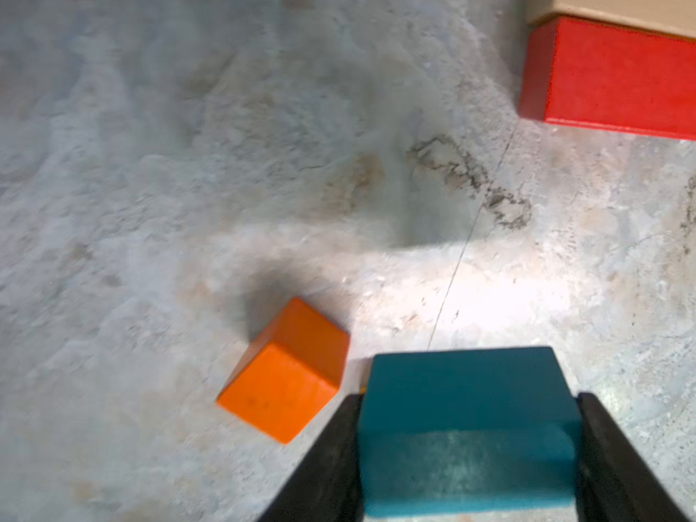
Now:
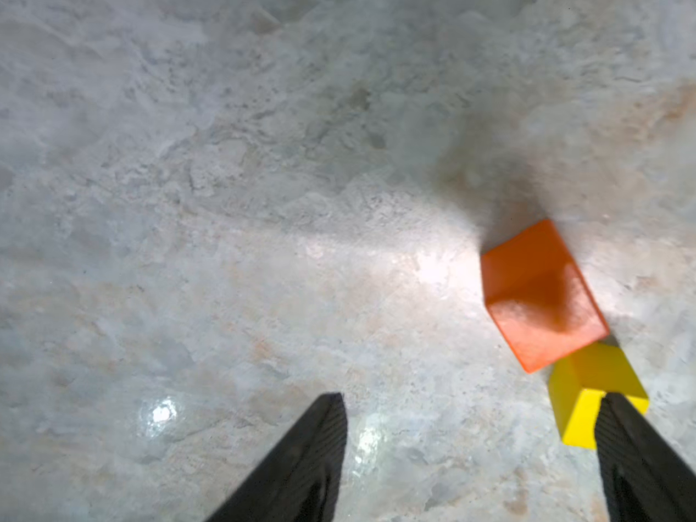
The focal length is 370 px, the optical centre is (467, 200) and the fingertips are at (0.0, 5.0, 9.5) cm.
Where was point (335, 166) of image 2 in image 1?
[83, 312]
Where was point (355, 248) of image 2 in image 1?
[132, 374]
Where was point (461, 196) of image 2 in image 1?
[210, 302]
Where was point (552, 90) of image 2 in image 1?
[250, 195]
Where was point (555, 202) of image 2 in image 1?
[297, 281]
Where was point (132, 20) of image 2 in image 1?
out of view
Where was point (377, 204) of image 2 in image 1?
[136, 331]
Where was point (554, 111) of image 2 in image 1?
[260, 210]
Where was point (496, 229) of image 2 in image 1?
[254, 319]
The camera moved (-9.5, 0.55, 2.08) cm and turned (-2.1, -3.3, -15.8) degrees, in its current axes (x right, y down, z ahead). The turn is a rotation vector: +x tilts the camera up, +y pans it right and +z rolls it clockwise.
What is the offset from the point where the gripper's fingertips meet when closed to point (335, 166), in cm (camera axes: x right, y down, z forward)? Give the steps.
In image 1: (83, 312)
Lens distortion: small
With the camera's turn undone = (83, 312) rotated by (2.1, 3.3, 15.8) degrees = (114, 193)
Shift in x = 114 − 335 = -221 px
Pixels from centre = 114 − 467 = -353 px
Depth = (focal length × move right − pixels from centre × move ahead) / shift = (370 × (-9.5) − (-353) × 2.08) / (-221) = (-3515 − (-734.24)) / (-221) = -2780.76 / (-221) = 12.6 cm
Right of the camera = (x − centre x) × depth / focal length = (335 − 467) × 12.6 / 370 = -4.5 cm
Down from the camera = (y − centre y) × depth / focal length = (166 − 200) × 12.6 / 370 = -1.2 cm
Offset = (right, down, depth) − fingertips = (-4.5, -1.2, 12.6) − (0.0, 5.0, 9.5) = (-4.5, -6.2, 3.1) cm
Would closing now pinch that exact spot? no
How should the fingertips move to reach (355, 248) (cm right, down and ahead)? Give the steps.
In image 1: (132, 374)
Lens distortion: small
With the camera's turn undone = (132, 374) rotated by (2.1, 3.3, 15.8) degrees = (142, 261)
Shift in x = 142 − 355 = -213 px
Pixels from centre = 142 − 467 = -325 px
Depth = (focal length × move right − pixels from centre × move ahead) / shift = (370 × (-9.5) − (-325) × 2.08) / (-213) = (-3515 − (-676)) / (-213) = -2839 / (-213) = 13.3 cm
Right of the camera = (x − centre x) × depth / focal length = (355 − 467) × 13.3 / 370 = -4.0 cm
Down from the camera = (y − centre y) × depth / focal length = (248 − 200) × 13.3 / 370 = 1.7 cm
Offset = (right, down, depth) − fingertips = (-4.0, 1.7, 13.3) − (0.0, 5.0, 9.5) = (-4.0, -3.3, 3.8) cm
Would closing now pinch that exact spot? no
